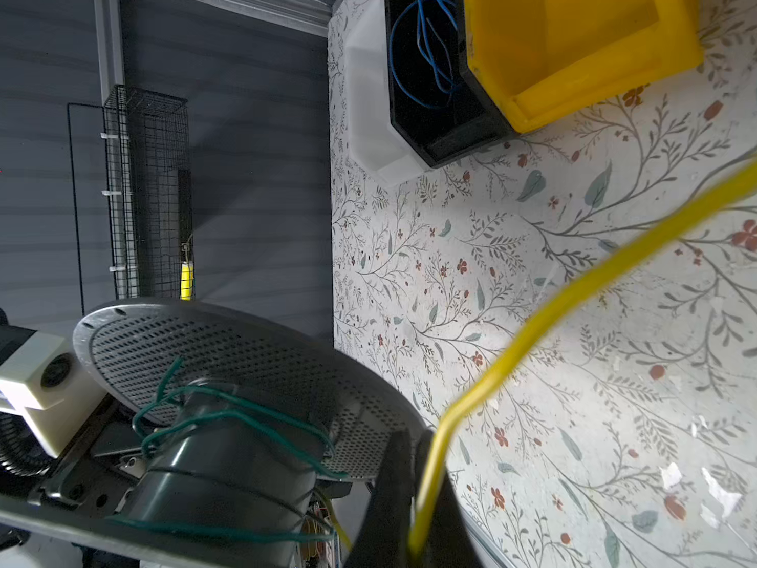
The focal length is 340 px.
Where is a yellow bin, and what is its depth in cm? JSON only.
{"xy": [581, 24], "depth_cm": 25.3}
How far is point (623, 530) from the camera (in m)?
0.248
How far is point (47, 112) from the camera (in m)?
0.559
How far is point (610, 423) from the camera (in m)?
0.253
